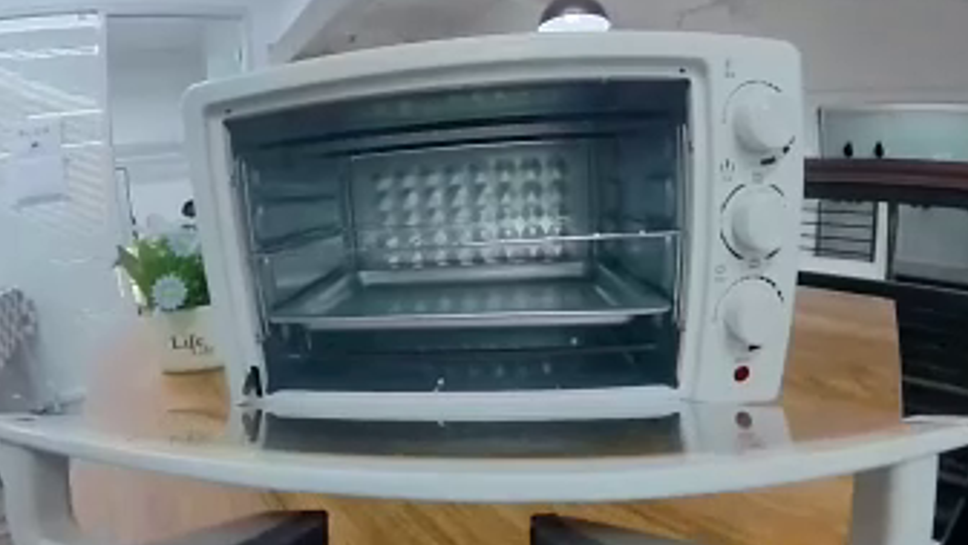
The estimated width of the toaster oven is 253 millimetres.
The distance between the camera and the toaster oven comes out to 506 millimetres.
